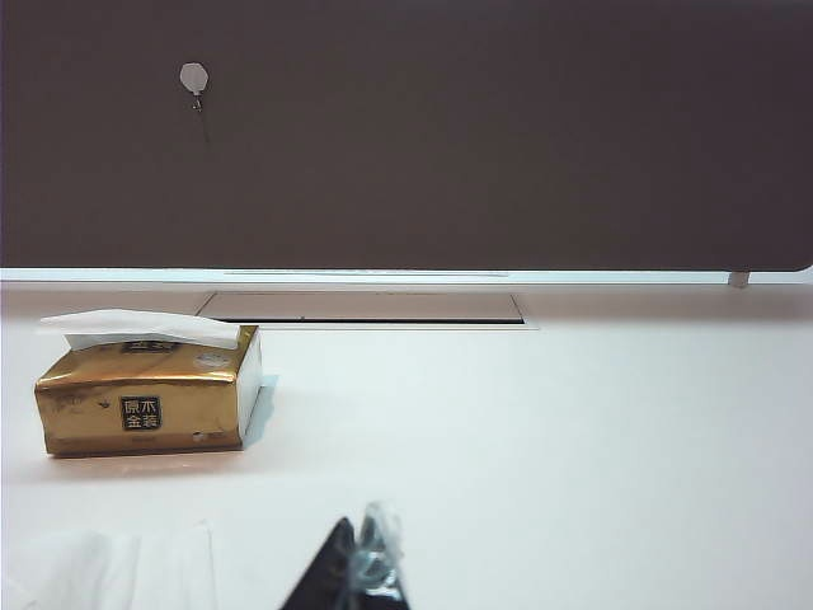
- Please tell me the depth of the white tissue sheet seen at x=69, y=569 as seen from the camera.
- ~31.9 centimeters
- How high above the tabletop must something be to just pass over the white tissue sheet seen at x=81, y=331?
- ~9.3 centimeters
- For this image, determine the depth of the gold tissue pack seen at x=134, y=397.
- ~40.2 centimeters
